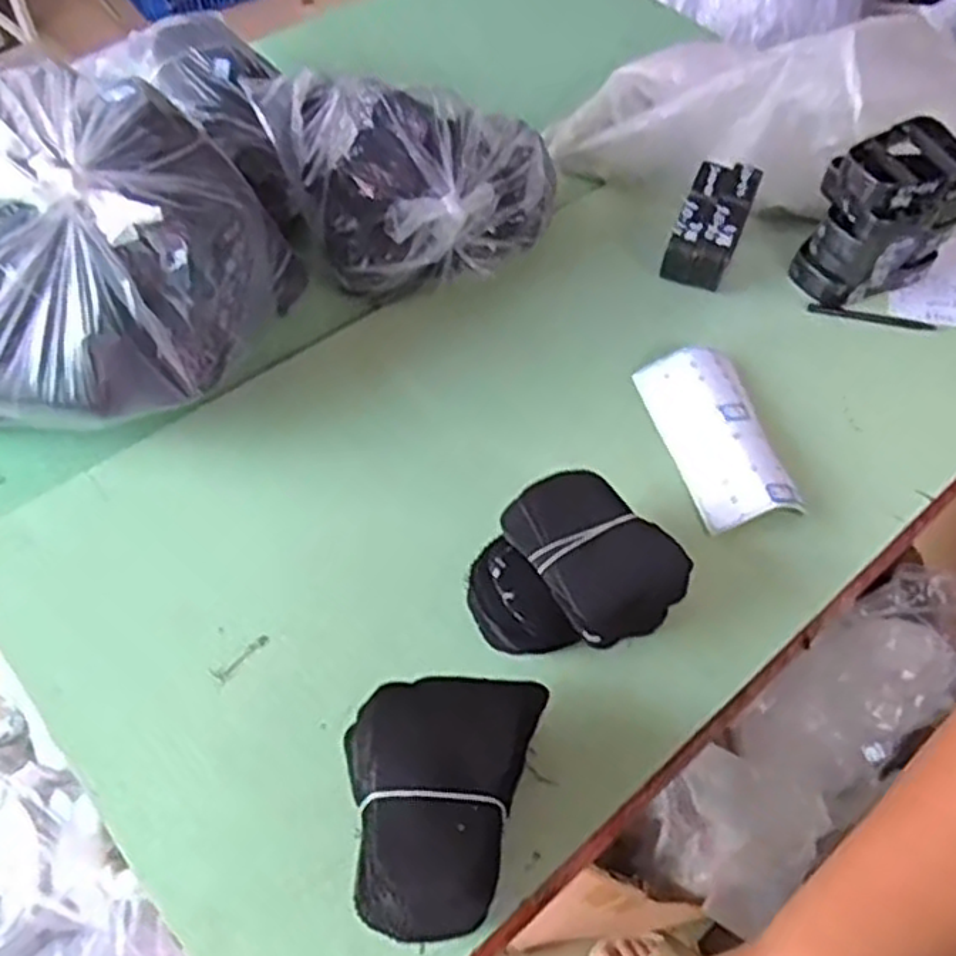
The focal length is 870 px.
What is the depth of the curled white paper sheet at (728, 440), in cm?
83.9
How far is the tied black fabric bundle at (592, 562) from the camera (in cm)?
70.6
